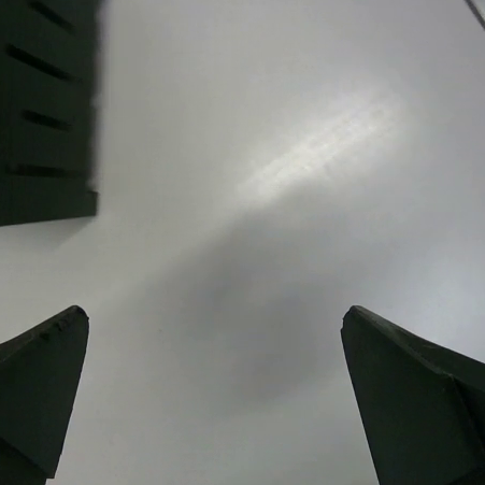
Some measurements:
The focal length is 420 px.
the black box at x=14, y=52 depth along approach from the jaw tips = 5.9 inches.
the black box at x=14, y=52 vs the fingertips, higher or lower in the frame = Higher.
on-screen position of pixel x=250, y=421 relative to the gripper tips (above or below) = Below.
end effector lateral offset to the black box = Left by 4.2 inches.
